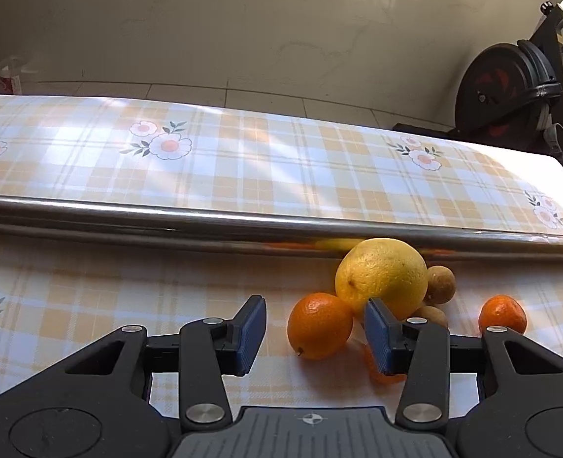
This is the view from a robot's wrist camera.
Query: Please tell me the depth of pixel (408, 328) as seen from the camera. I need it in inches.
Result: 4 inches
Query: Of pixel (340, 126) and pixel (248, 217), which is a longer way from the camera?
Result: pixel (340, 126)
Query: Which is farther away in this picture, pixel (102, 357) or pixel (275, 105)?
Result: pixel (275, 105)
